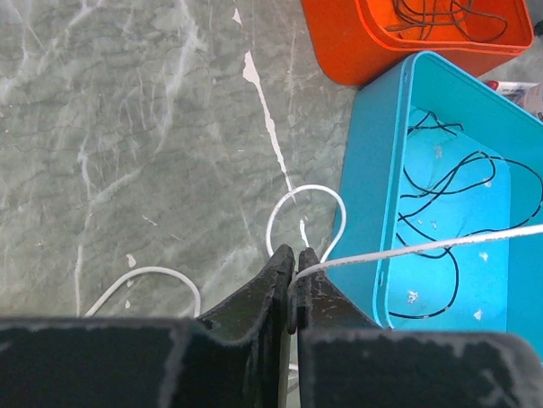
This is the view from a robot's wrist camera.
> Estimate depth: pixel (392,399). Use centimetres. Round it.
roughly 3cm
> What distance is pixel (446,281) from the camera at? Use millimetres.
roughly 288mm
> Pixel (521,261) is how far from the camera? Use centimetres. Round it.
roughly 31cm
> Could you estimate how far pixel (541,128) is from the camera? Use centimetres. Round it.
roughly 29cm
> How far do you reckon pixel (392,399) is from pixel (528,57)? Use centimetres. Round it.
roughly 49cm
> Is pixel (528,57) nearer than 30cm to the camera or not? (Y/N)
N
